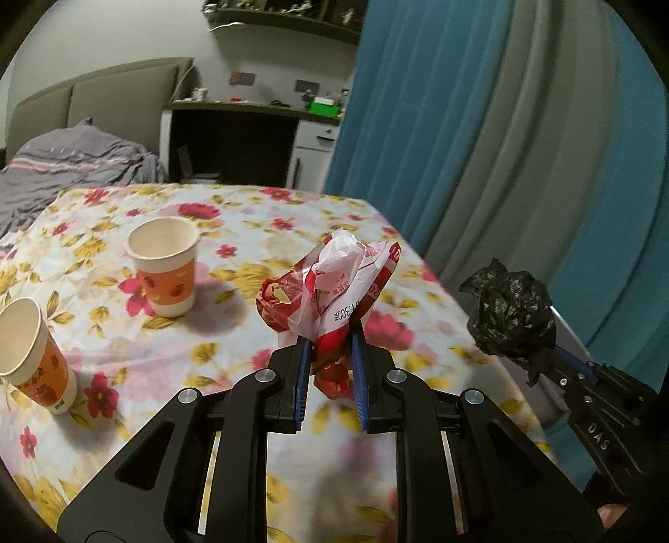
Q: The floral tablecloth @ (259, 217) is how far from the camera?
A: 41.9cm.
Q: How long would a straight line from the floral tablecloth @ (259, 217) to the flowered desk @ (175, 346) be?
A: About 27.7cm.
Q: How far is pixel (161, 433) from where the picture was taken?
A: Somewhere near 4.6cm.
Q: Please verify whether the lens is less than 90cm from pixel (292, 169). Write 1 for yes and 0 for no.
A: 0
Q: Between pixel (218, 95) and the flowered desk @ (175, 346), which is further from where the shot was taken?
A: It's pixel (218, 95).
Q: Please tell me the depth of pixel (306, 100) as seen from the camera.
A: The depth is 145.9cm.
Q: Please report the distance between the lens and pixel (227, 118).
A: I'd say 119.7cm.
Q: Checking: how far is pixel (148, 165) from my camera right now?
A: Depth: 93.3cm.
